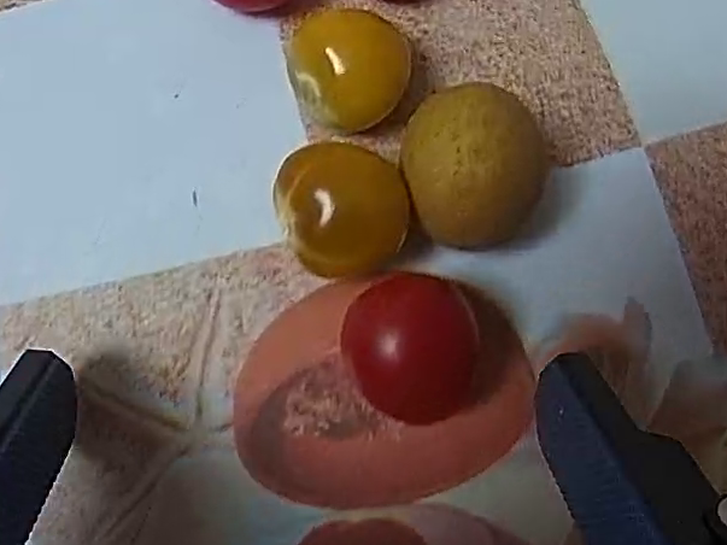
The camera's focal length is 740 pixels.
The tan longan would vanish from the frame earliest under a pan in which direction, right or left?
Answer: left
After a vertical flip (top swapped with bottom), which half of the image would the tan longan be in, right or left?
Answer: right
